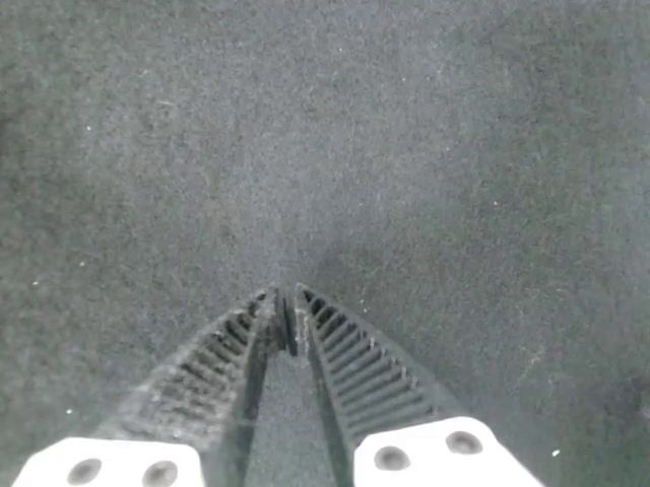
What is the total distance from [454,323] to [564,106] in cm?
8.1

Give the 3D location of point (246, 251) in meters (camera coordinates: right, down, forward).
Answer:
(-0.023, 0.005, 0.146)

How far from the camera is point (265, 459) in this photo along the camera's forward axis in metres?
0.143

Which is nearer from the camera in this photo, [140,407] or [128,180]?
[140,407]

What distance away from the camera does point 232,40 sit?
150 mm

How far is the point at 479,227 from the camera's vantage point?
0.151 metres

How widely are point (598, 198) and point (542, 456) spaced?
86mm

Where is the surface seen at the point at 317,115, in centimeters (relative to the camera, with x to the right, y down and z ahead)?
(-0.1, -4.0, 15.0)

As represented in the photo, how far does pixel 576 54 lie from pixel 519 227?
0.204 ft

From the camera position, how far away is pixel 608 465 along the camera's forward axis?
0.149m

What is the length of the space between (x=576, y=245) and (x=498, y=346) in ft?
0.139

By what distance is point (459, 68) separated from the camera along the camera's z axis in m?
0.153

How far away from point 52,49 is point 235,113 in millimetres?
61

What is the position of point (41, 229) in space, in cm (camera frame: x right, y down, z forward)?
(-8.6, -0.2, 14.4)

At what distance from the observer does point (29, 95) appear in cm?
14.6

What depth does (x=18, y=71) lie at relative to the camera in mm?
146

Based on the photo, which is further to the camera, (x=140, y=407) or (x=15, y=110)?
(x=15, y=110)

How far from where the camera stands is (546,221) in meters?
0.152

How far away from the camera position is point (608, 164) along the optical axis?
15.4 cm

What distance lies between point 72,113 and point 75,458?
4.42 inches
